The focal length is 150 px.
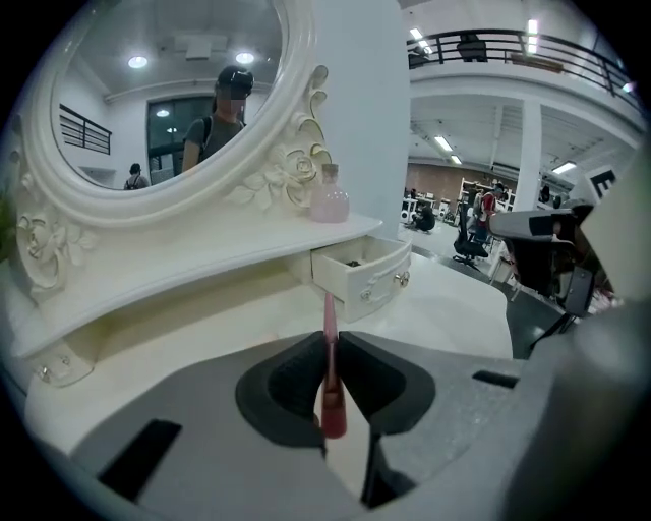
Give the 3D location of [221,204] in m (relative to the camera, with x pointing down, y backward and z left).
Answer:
(-0.086, -0.212, 0.172)

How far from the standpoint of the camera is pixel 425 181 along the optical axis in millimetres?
3651

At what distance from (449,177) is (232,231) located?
495.5 centimetres

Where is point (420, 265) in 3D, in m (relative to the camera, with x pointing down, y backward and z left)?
(0.019, -0.323, -0.215)

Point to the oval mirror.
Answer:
[153, 92]

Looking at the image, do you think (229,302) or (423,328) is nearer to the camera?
(423,328)

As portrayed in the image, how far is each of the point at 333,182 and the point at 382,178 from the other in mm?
341

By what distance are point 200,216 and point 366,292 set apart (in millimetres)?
269

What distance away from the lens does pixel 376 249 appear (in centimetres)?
30.5

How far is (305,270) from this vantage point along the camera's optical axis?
0.253m

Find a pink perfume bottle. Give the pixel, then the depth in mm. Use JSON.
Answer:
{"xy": [329, 198], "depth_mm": 265}

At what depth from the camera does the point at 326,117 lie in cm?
28.5

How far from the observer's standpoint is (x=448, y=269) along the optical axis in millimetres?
309

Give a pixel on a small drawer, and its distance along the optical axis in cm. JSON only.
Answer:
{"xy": [361, 274], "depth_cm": 17.1}

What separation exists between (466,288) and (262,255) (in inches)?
14.53

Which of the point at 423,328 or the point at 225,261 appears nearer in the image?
the point at 225,261

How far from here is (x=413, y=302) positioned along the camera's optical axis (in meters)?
0.221

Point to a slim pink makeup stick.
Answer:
(331, 311)

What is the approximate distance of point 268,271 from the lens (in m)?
0.292

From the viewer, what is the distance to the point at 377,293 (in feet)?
0.627

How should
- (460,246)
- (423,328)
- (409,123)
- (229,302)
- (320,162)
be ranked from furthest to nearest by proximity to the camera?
1. (460,246)
2. (409,123)
3. (320,162)
4. (229,302)
5. (423,328)
